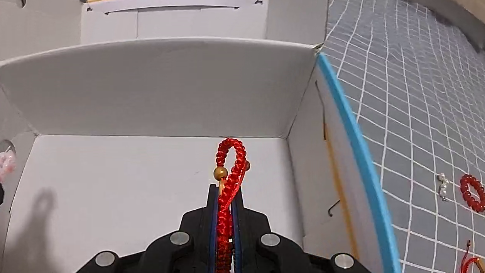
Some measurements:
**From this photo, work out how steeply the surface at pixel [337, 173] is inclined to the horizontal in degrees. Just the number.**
87

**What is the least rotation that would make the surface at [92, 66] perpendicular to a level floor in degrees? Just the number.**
0

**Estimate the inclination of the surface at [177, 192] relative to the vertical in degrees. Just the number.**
88

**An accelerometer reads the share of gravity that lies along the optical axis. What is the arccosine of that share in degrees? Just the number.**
39

